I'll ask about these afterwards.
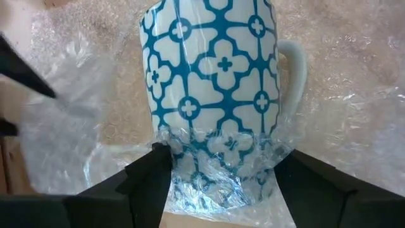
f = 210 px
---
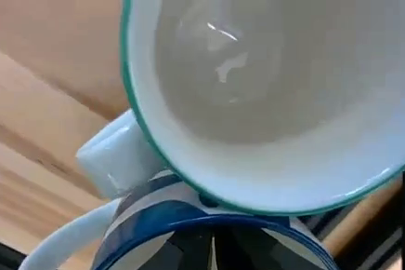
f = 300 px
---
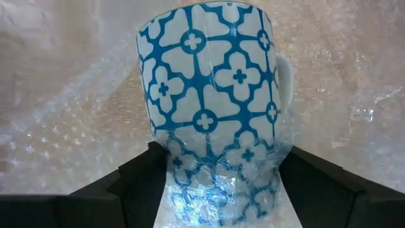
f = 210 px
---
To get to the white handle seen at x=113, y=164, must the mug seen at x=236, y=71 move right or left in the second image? Left
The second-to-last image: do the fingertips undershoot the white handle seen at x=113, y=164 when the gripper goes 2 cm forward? No
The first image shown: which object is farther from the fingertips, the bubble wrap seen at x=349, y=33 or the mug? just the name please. The bubble wrap
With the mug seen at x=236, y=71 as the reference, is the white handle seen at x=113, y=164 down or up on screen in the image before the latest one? Down
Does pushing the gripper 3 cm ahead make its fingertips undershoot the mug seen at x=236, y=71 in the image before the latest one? Yes
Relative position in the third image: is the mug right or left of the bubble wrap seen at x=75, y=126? Right
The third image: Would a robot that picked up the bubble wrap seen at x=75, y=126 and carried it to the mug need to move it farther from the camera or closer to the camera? Closer
